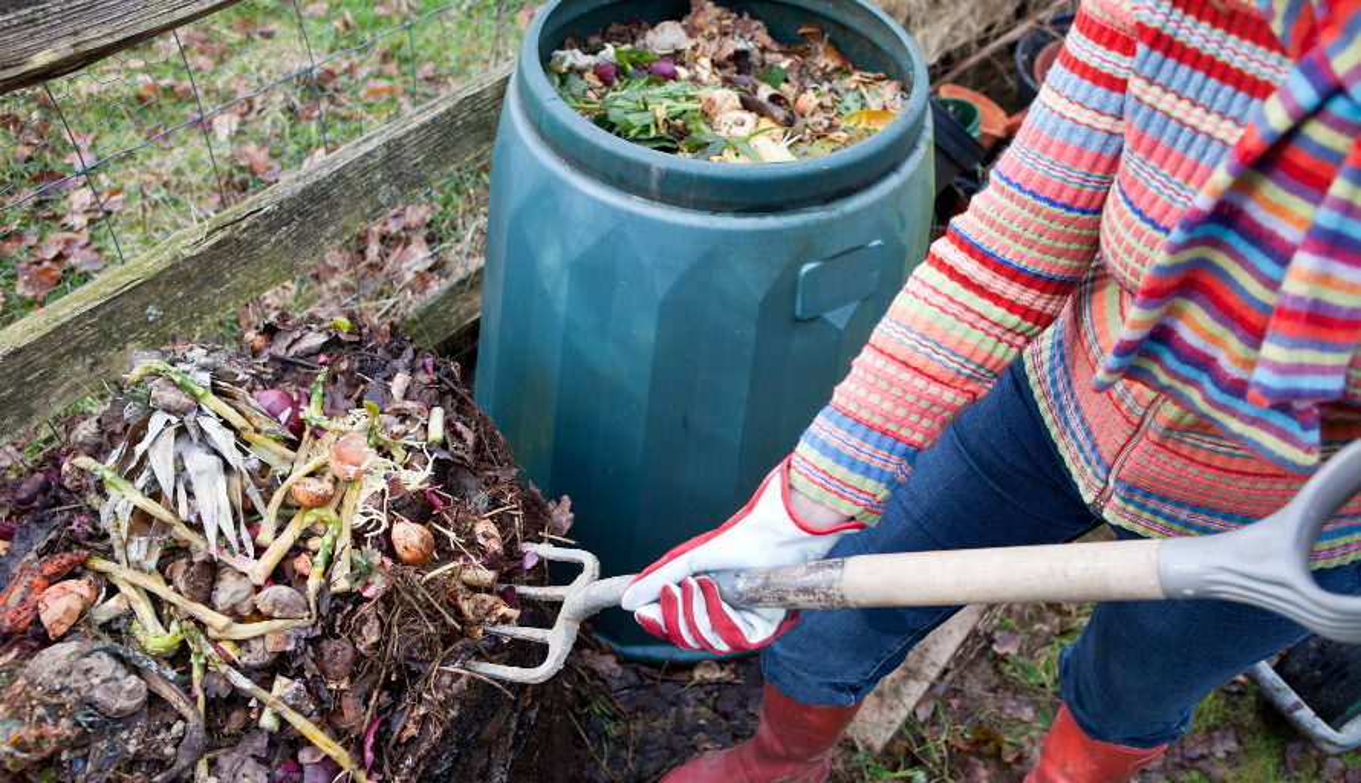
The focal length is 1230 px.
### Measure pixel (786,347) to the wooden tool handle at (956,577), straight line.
Approx. 17.0 inches.

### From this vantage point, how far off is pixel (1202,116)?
Approx. 29.8 inches.

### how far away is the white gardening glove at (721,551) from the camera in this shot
Approx. 38.2 inches.

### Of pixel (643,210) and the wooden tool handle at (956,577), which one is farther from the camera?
Pixel (643,210).

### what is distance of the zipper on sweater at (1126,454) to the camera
Approx. 36.5 inches.

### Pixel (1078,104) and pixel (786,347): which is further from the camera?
Pixel (786,347).

